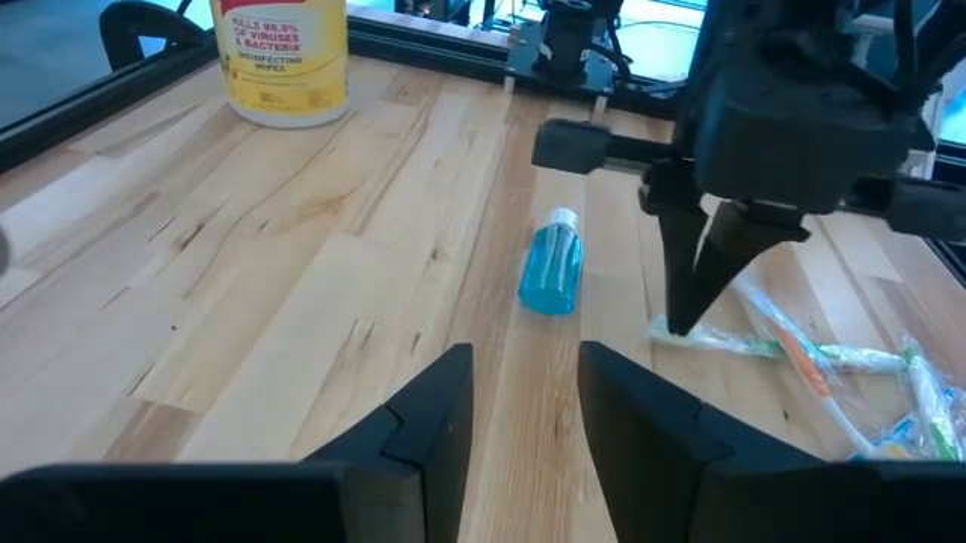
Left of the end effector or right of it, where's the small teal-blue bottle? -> right
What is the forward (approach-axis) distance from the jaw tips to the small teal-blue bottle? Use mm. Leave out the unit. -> 195
